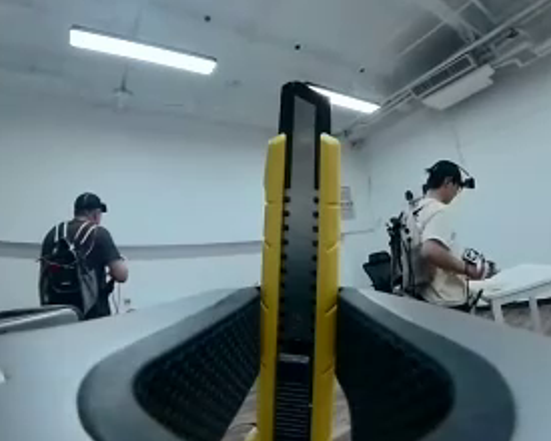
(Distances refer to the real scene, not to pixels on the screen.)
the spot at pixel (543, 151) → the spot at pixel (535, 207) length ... 0.60 metres.
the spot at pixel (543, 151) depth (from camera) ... 2.41 metres.
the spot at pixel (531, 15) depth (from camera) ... 1.94 metres.
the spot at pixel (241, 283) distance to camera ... 3.55 metres.
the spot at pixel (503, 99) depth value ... 2.68 metres.
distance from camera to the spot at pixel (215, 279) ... 3.42 metres.
